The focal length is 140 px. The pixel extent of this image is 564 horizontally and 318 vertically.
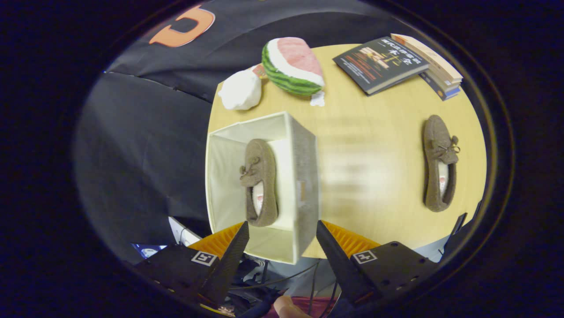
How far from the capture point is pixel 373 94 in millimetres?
276

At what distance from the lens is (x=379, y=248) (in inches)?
2.44

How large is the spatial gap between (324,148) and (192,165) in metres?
0.917

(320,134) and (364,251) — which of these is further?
(320,134)

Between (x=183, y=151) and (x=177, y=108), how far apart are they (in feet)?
1.094

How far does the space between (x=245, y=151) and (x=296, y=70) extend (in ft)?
0.878

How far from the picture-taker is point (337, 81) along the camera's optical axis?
33.1 cm

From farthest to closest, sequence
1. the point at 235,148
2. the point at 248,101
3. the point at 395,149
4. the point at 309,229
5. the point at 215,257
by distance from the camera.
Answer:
1. the point at 248,101
2. the point at 235,148
3. the point at 395,149
4. the point at 309,229
5. the point at 215,257

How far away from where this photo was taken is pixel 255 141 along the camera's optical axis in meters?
0.332

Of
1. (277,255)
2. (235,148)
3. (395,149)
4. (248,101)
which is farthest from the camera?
(248,101)

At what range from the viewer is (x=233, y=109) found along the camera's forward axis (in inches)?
15.72

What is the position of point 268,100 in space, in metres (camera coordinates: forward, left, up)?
(0.421, 0.057, 0.227)

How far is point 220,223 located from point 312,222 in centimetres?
19.7

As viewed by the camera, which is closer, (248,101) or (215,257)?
(215,257)

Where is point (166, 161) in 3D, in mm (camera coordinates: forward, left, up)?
(676, 775, -2)

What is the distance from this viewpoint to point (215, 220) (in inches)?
9.96

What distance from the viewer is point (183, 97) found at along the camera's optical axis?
2.081 ft

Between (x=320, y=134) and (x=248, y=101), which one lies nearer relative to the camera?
(x=320, y=134)

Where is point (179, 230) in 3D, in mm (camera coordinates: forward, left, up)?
(667, 764, -562)

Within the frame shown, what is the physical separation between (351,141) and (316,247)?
0.324m

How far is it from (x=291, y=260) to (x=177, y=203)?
1.035 metres

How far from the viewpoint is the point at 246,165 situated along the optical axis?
344 millimetres

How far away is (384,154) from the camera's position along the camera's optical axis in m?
0.267
